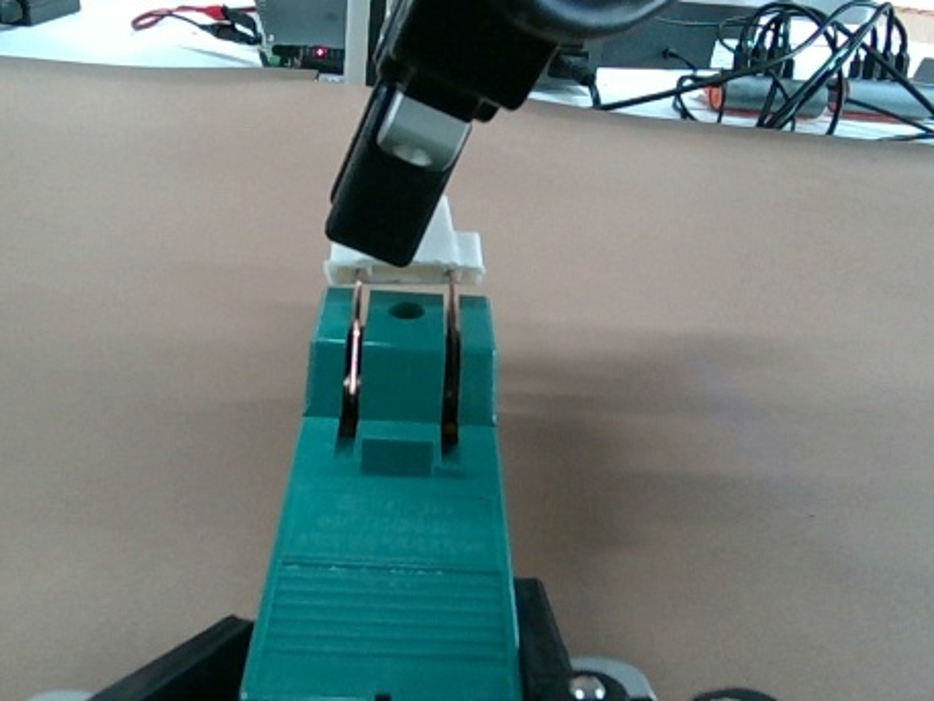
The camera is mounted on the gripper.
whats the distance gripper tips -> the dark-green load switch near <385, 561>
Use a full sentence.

From the fingertips, the distance to the dark-green load switch near <385, 561> comes to 3.6 centimetres.

